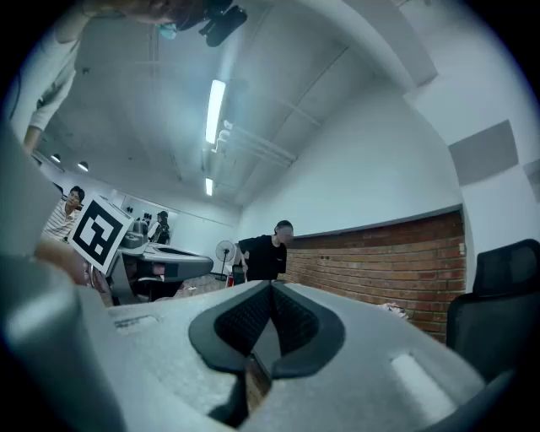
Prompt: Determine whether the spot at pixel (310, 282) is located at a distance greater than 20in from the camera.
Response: yes

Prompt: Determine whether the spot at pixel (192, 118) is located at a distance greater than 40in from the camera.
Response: yes

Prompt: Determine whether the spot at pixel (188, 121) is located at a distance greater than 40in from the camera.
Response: yes

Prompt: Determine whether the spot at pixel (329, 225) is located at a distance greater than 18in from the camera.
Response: yes

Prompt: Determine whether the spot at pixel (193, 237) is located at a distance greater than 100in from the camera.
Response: yes

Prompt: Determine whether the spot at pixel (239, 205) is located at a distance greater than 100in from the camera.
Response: yes

